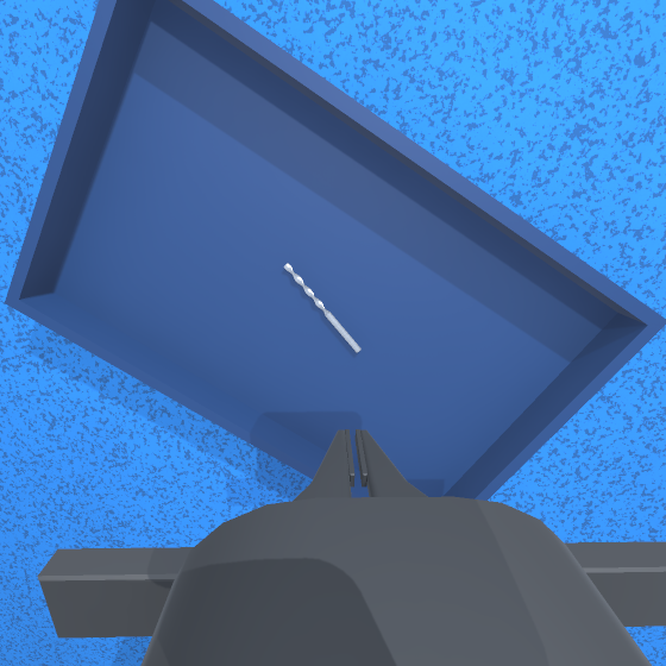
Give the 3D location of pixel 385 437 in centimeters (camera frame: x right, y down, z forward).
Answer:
(3.0, 6.0, 21.4)

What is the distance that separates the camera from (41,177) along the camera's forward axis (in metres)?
0.186

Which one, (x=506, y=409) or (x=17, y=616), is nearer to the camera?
(x=506, y=409)

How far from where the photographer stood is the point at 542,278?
0.587 ft

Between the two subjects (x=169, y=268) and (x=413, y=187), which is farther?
(x=169, y=268)

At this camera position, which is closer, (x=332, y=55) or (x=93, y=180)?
(x=332, y=55)

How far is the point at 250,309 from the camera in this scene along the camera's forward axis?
7.72 inches

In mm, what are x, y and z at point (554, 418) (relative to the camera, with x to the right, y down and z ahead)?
(107, 41, 180)

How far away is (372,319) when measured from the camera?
192 millimetres

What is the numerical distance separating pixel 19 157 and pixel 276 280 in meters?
0.140

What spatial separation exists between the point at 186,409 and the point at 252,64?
0.181 m

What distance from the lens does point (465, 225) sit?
174 mm

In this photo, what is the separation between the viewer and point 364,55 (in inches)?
6.25

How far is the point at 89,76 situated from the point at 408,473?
0.245 m

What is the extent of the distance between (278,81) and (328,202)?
0.054 metres

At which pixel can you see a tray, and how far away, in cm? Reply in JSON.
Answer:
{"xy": [374, 239], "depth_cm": 18.0}

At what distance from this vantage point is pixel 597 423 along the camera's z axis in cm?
20.4

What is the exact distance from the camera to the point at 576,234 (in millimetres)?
174
